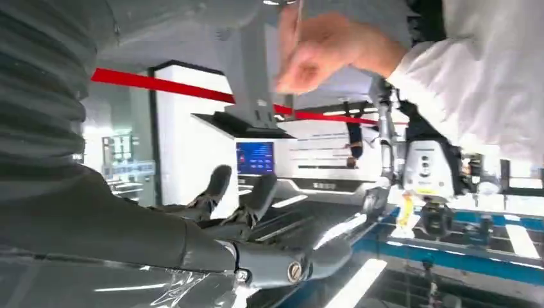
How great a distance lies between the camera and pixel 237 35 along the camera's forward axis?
1.294 m

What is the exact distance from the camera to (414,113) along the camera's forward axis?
1.712 m

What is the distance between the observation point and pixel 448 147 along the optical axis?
1569mm

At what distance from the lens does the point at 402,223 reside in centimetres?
174.8

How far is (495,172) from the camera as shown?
1.474 metres
